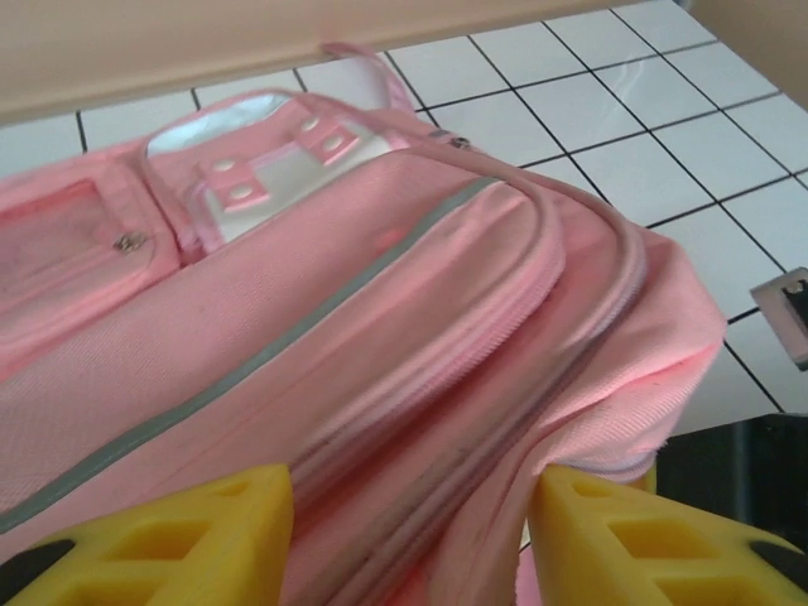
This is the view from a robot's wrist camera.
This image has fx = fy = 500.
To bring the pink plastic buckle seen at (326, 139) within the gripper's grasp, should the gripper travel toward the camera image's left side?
Yes
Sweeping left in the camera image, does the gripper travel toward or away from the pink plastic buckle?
Toward
